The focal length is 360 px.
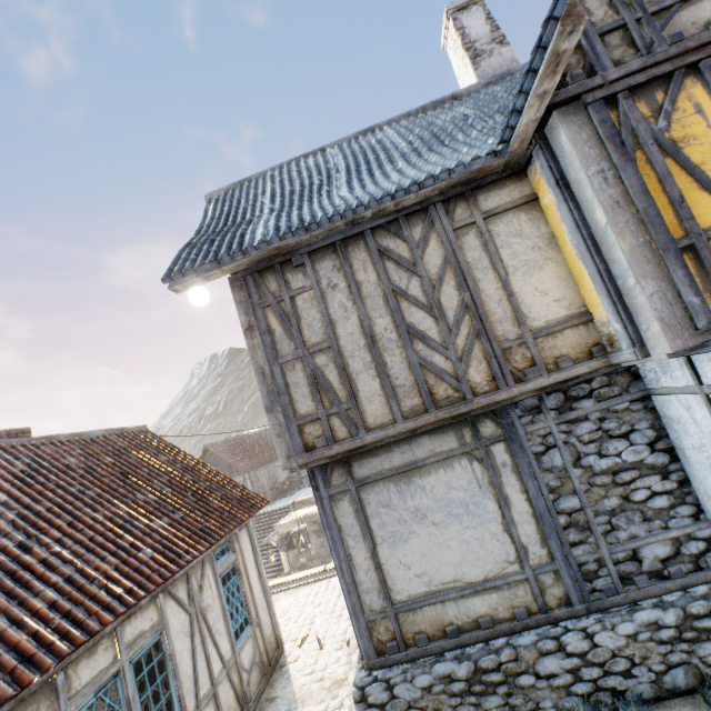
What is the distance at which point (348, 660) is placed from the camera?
6.92m

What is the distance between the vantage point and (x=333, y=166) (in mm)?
6750

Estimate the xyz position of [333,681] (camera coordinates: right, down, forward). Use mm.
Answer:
(-395, 5947, 6484)

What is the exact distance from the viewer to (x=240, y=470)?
28094mm

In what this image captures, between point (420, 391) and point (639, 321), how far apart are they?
2.57 metres

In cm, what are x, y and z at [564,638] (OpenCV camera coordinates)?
(269, 363, 456)

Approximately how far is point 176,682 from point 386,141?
373 inches

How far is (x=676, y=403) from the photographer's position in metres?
4.52

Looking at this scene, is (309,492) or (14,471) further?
(309,492)

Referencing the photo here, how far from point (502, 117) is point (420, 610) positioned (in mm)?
7714

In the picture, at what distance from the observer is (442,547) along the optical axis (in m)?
5.07

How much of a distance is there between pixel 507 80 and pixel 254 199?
18.5ft

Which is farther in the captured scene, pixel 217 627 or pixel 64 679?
pixel 217 627

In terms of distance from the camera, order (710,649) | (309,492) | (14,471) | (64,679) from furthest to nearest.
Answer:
(309,492) > (14,471) > (710,649) > (64,679)

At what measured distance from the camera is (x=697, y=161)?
382 centimetres

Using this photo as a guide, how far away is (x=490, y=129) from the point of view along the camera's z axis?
5.61 meters

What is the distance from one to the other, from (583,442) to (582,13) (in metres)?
4.73

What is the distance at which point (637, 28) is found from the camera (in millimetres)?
3994

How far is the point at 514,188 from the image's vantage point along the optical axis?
4.95m

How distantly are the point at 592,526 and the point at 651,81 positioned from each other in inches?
214

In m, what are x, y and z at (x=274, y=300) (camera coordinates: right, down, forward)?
(-1.18, -0.80, 5.20)

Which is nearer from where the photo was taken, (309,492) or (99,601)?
(99,601)

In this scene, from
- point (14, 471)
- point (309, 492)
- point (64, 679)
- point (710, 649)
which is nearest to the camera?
point (64, 679)
